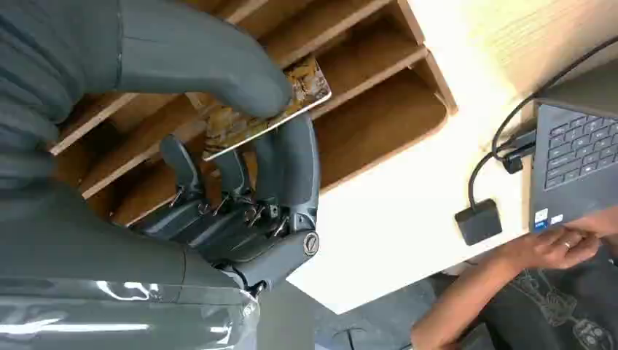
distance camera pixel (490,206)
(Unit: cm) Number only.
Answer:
37.0
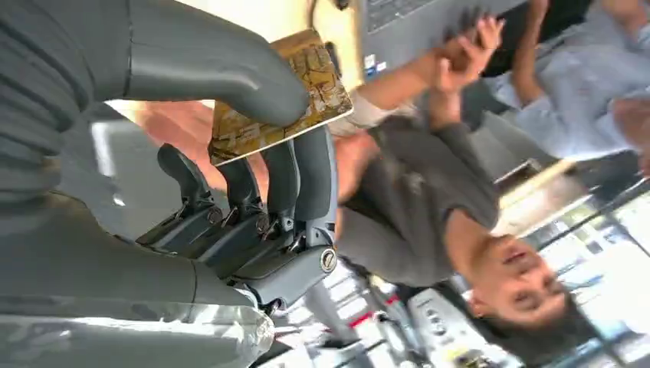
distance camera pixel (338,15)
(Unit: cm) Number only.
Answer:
44.8
